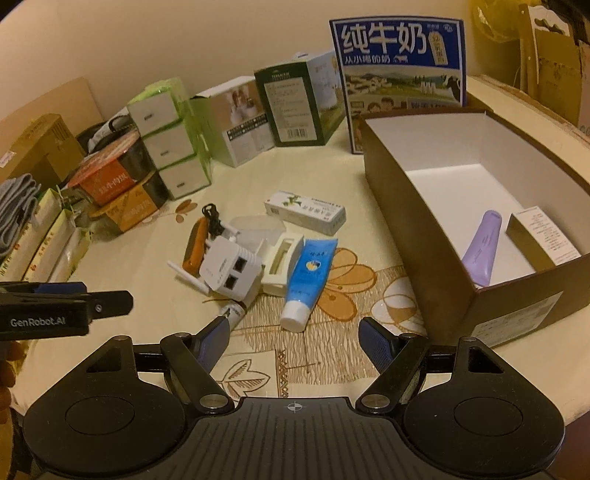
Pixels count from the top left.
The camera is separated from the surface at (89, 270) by 18.9 in.
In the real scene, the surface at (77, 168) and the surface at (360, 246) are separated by 34.0 in, point to point.
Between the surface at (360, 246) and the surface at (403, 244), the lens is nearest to the surface at (403, 244).
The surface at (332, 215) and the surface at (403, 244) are 4.3 in apart.
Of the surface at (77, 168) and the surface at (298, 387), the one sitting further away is the surface at (77, 168).
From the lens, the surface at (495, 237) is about 10.8 in away.
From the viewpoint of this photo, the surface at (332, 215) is 14.5 in away.
